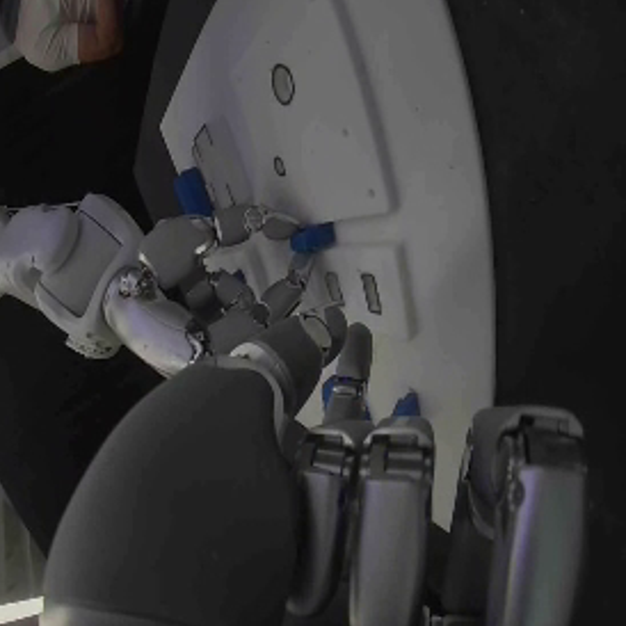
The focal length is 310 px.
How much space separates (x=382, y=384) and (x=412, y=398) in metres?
0.04

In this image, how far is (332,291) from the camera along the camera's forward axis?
23.9 centimetres

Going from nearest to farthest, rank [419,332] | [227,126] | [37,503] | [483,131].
[483,131] → [419,332] → [227,126] → [37,503]

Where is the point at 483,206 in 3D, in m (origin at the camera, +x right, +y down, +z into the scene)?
(0.080, -0.042, 0.137)

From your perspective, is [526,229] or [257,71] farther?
[257,71]

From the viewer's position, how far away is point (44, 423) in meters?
0.91

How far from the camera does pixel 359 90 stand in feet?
0.50

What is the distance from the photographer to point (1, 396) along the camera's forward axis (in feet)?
2.60

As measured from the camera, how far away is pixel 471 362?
173 mm

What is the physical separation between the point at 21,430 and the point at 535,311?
4.866 feet

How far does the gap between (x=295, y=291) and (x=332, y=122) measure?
0.10m

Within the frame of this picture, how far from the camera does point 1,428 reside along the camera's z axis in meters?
0.80

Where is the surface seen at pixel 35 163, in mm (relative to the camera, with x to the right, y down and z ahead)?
(-896, -463, 767)

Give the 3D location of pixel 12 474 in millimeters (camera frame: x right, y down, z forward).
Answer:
(-1257, 486, 842)

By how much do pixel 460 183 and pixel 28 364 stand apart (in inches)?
51.97

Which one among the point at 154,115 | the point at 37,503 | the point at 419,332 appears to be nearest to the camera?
the point at 419,332

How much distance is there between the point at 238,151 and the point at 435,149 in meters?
0.18

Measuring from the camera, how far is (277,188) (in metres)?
0.24

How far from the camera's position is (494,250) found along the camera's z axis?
0.479ft

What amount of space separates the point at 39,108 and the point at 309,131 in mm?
1221

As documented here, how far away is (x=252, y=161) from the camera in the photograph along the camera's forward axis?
0.26 meters

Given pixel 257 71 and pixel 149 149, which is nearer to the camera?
pixel 257 71
